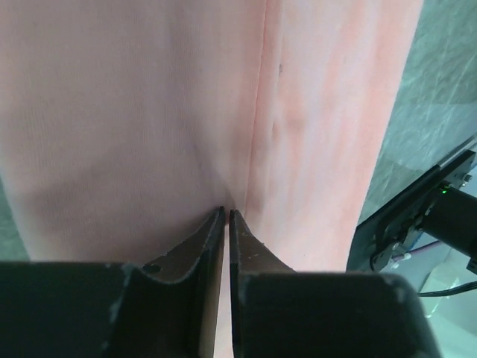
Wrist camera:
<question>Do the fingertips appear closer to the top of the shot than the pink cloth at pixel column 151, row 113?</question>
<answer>No.</answer>
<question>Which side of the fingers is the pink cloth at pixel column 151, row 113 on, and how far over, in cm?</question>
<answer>2.5 cm to the left, approximately.</answer>
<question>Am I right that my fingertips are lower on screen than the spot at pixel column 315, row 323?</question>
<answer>No.</answer>
